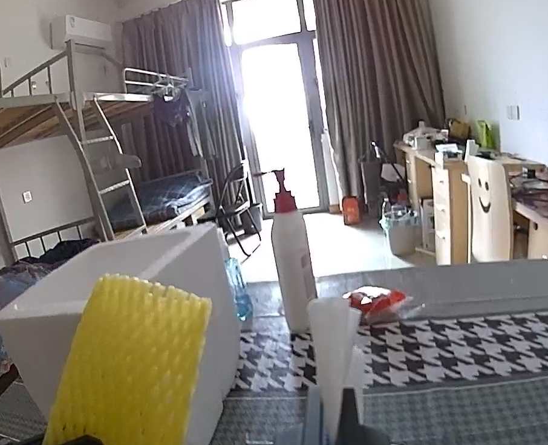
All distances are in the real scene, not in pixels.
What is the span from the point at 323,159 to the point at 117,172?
7.729 ft

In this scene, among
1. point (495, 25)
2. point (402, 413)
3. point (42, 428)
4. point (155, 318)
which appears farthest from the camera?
point (495, 25)

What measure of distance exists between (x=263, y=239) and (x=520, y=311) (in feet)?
10.370

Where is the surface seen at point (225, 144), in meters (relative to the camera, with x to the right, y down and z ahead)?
(-0.525, -0.834, 3.875)

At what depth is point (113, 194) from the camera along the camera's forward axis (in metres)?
3.498

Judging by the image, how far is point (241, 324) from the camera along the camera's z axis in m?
0.488

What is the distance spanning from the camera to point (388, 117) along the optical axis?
11.716 feet

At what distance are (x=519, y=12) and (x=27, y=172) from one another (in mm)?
3501

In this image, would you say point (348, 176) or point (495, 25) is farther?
point (348, 176)

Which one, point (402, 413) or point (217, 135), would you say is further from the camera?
point (217, 135)

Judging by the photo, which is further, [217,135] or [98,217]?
[217,135]

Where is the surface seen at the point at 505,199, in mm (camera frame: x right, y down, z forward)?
(660, -96, 930)

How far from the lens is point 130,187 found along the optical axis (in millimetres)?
2184

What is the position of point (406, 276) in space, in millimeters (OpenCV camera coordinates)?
(202, 79, 538)

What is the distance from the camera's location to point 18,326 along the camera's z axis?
0.241 meters

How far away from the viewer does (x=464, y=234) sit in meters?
1.739

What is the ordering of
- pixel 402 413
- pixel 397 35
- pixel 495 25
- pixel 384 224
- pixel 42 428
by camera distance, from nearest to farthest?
pixel 402 413
pixel 42 428
pixel 495 25
pixel 384 224
pixel 397 35

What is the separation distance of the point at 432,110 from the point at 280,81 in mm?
1599

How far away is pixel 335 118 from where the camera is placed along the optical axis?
3.678 meters

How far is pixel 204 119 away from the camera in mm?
3774

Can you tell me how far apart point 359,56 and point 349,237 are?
189.6cm

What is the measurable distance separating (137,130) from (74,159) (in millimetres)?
1053

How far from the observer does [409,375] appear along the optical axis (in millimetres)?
321
